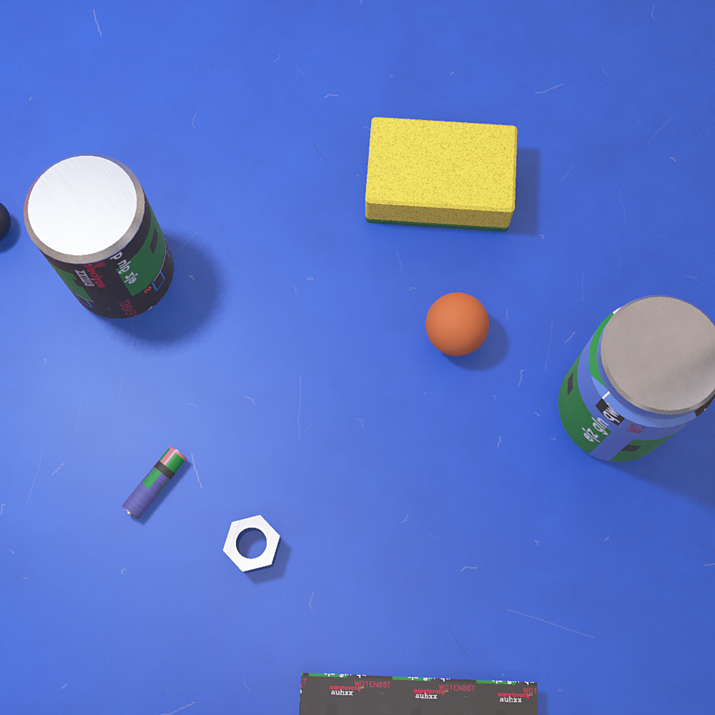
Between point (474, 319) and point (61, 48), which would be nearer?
point (474, 319)

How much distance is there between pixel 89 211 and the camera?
2.066ft

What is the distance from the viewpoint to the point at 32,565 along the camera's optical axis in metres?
0.677

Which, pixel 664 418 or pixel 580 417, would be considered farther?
pixel 580 417

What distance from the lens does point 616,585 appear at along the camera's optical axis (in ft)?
2.200

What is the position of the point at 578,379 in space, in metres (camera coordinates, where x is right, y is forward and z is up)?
(0.134, 0.633, -0.013)

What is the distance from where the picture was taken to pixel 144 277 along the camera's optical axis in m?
0.679

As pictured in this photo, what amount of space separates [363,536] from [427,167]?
255 mm

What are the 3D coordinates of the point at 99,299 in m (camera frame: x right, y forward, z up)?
(-0.170, 0.684, 0.038)

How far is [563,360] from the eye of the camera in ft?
2.346

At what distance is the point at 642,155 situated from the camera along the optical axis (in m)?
0.760

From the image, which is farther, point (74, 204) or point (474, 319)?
point (474, 319)

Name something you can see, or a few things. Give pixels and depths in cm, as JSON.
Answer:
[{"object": "nut", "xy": [239, 532], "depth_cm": 66.5}, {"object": "battery", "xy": [154, 482], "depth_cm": 67.8}]

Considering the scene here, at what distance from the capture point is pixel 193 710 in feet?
2.133

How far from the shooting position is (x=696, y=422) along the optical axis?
702mm

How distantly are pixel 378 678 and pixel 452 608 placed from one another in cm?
6.6

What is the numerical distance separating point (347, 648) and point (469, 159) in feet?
1.110

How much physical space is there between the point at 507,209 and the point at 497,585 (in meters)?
0.252
